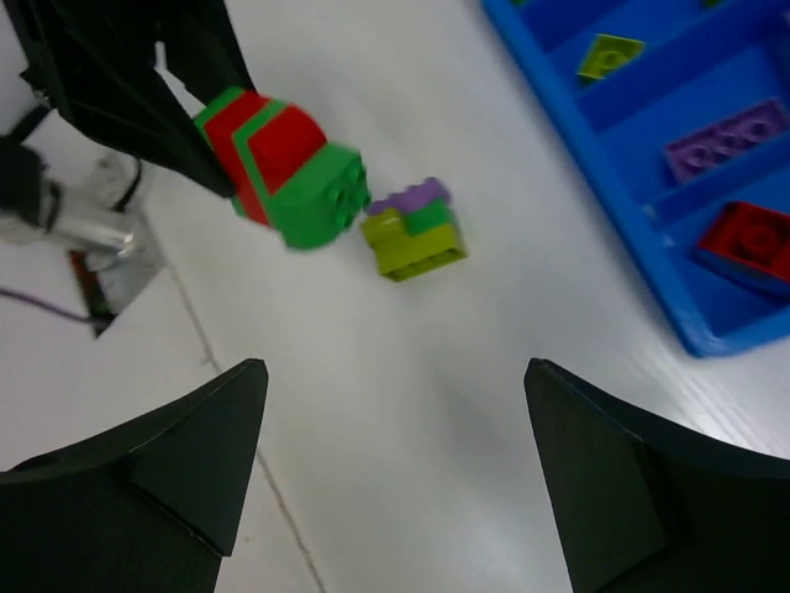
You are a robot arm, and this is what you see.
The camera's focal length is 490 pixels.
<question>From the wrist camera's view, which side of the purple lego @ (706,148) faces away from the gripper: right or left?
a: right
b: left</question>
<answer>a</answer>
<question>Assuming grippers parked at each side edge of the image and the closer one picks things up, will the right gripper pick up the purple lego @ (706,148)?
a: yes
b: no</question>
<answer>a</answer>
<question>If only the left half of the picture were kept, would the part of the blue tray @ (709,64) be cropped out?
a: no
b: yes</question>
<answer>b</answer>
